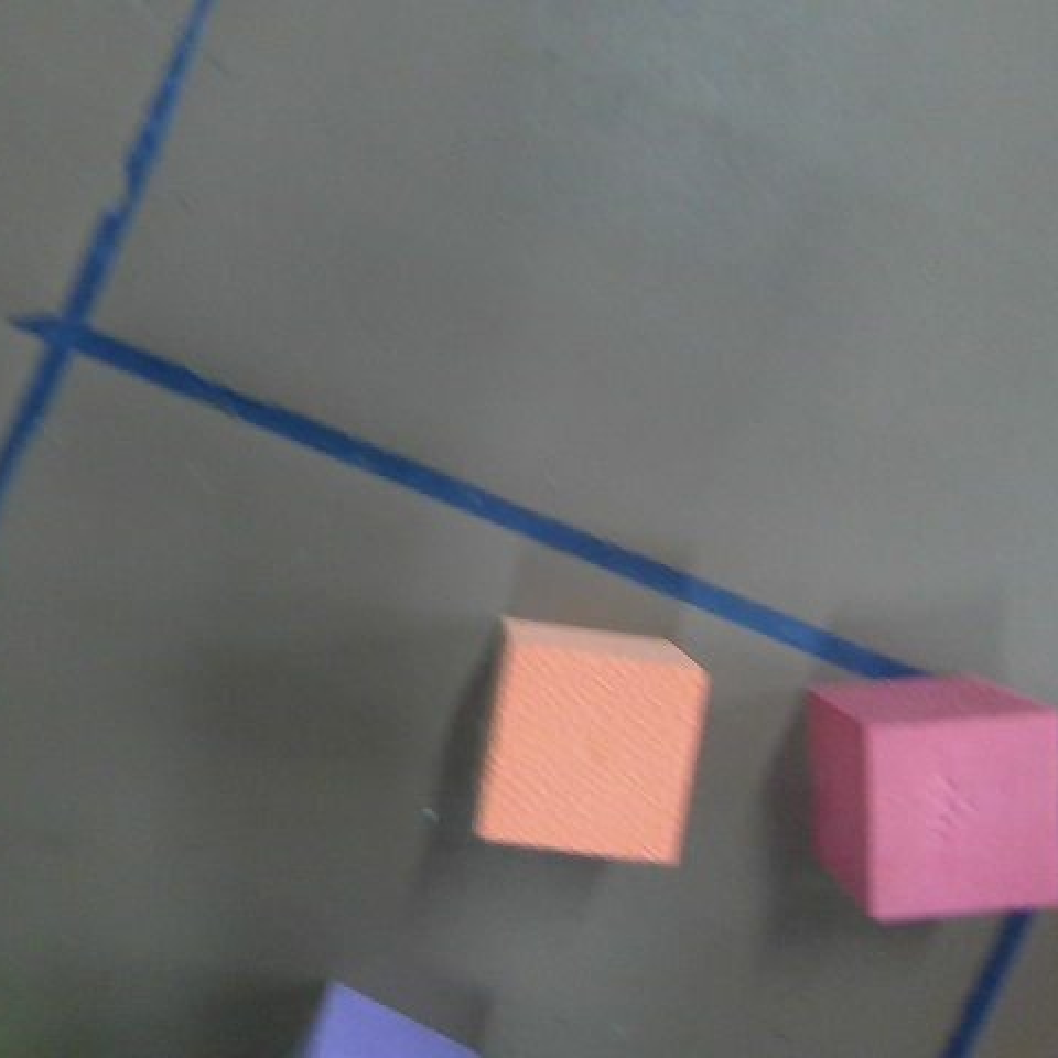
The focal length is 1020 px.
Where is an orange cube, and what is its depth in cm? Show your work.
Position in the image: (598, 710)
Edges: (490, 728), (695, 757)
Apparent size = √((695 − 490)² + (757 − 728)²) = 207 px
Actual size ≈ 6.2 cm
Distance = focal length × actual size / apparent size = 1020 × 6.2 / 207 = 30.6 cm
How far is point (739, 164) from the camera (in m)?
0.35
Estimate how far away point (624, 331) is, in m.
0.36
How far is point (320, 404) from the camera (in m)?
0.36
